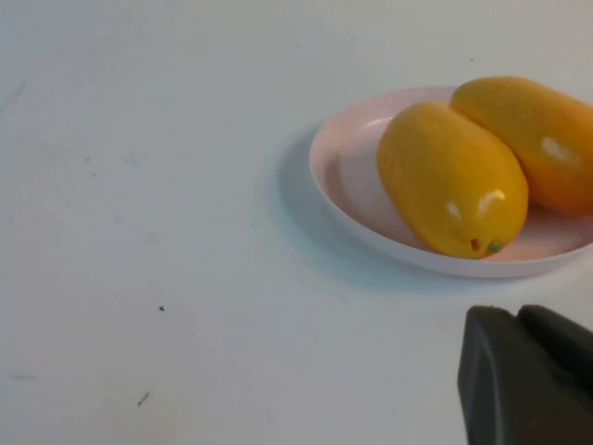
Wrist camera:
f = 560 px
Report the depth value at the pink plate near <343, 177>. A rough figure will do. Roughly 0.35 m from the viewpoint.
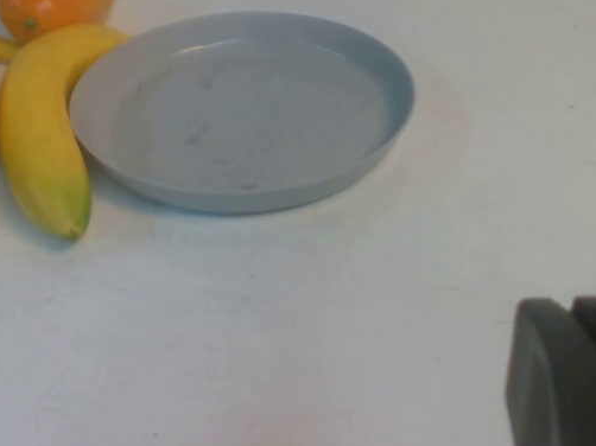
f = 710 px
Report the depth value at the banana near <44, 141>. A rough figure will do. Roughly 0.31 m from the viewpoint.
